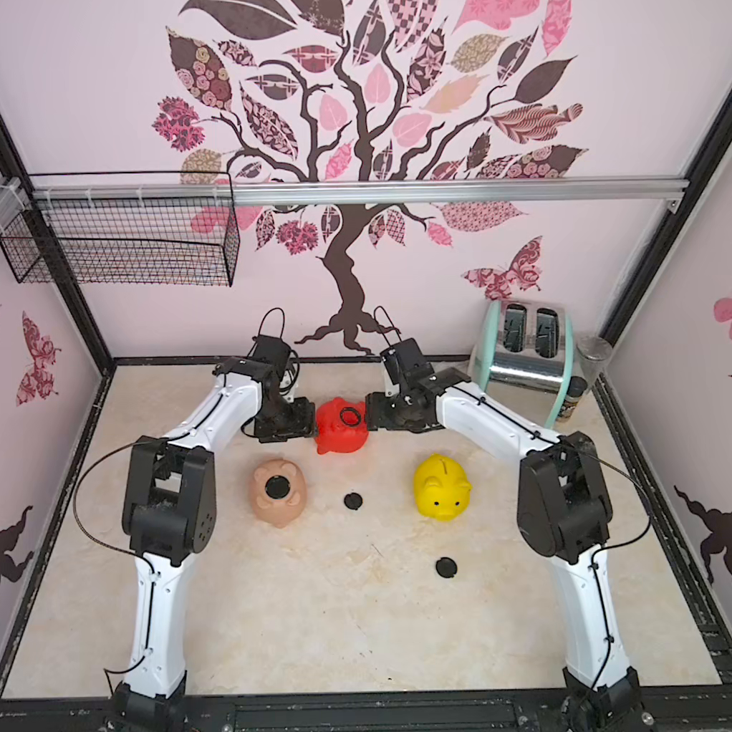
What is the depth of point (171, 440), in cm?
60.3
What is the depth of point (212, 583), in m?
0.890
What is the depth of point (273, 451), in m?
1.073
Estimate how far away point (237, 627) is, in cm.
85.1
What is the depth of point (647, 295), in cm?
110.8
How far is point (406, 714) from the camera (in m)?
0.780
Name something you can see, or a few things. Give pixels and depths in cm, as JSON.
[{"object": "black plug", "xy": [278, 485], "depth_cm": 91.3}, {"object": "peach piggy bank", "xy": [278, 490], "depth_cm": 90.8}, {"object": "black plug", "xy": [448, 568], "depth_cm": 90.8}, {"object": "mint chrome toaster", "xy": [533, 342], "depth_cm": 100.3}, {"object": "yellow piggy bank", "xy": [442, 492], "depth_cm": 91.4}, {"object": "glass jar behind toaster", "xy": [593, 354], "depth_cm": 104.3}]
